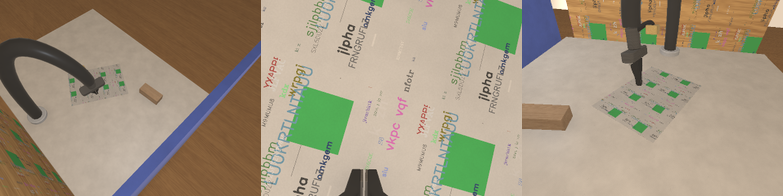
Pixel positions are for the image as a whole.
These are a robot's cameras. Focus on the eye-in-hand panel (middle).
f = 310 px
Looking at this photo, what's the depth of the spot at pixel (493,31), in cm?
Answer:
It's about 19.2 centimeters away.
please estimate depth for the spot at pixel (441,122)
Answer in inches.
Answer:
Roughly 7.0 inches.
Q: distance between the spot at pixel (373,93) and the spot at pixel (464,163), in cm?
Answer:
Best guess: 6.5 centimeters.
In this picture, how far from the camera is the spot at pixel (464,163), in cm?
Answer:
The camera is 17.9 centimeters from the spot at pixel (464,163).
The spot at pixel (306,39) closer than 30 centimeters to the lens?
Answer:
Yes.
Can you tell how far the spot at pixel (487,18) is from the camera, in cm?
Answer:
It's roughly 19.2 centimeters from the lens.
